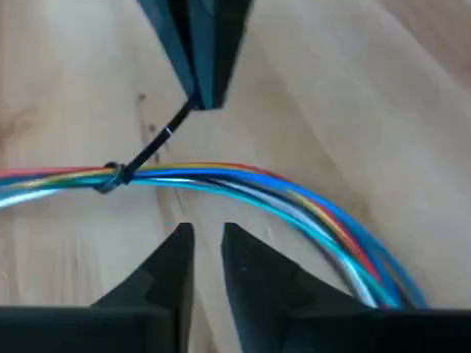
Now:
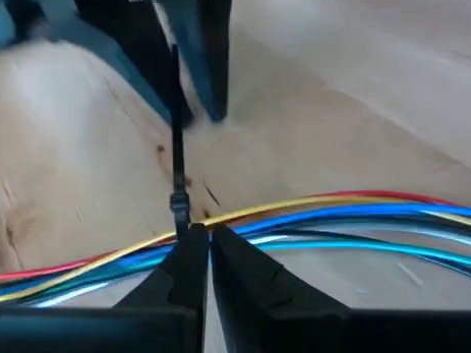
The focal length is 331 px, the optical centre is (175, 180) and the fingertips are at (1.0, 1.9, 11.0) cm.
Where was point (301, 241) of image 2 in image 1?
[213, 188]
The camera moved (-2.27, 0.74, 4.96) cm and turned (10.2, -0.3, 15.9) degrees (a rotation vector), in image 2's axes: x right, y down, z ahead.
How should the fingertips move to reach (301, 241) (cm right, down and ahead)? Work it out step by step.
In image 1: (213, 188)
Lens distortion: small
Corrected for the turn = (213, 188) rotated by (-10.2, 0.3, -15.9) degrees = (224, 236)
Shift in x = 224 − 301 = -77 px
Pixels from centre = 224 − 175 = 49 px
Depth = (focal length × move right − pixels from centre × move ahead) ÷ shift = (331 × (-2.27) − 49 × 4.96) ÷ (-77) = (-751.37 − 243.04) ÷ (-77) = -994.41 ÷ (-77) = 12.9 cm
Right of the camera = (x − centre x) × depth ÷ focal length = (301 − 175) × 12.9 ÷ 331 = 4.9 cm
Down from the camera = (y − centre y) × depth ÷ focal length = (241 − 180) × 12.9 ÷ 331 = 2.4 cm
Offset = (right, down, depth) − fingertips = (4.9, 2.4, 12.9) − (1.0, 1.9, 11.0) = (3.9, 0.5, 1.9) cm
Would closing now pinch that exact spot? no
